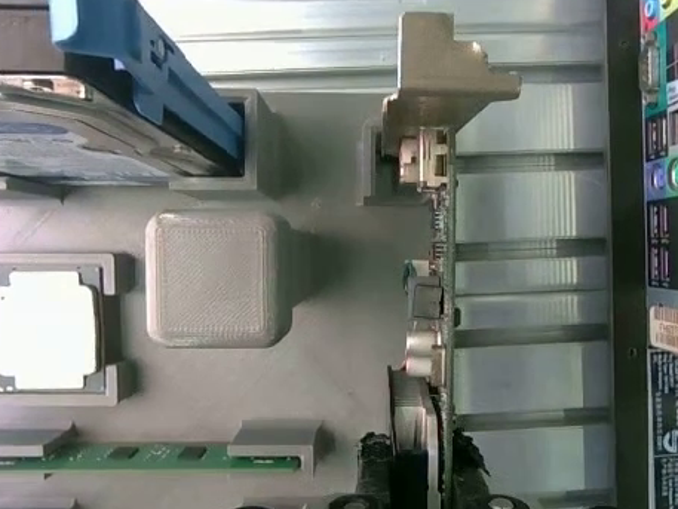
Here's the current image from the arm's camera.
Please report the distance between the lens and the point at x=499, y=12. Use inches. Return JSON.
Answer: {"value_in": 10.3}
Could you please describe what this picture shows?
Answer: A gripper holds a circuit card with a metal bracket over a grey surface where other computer parts sit in grey holders.
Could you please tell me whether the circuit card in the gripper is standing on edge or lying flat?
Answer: Standing on edge
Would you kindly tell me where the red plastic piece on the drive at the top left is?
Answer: The plastic piece on that drive is blue, not red, and it is along the drive's right side.
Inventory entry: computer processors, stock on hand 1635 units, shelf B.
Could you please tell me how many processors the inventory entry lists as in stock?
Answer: The entry lists 1635 units in stock.
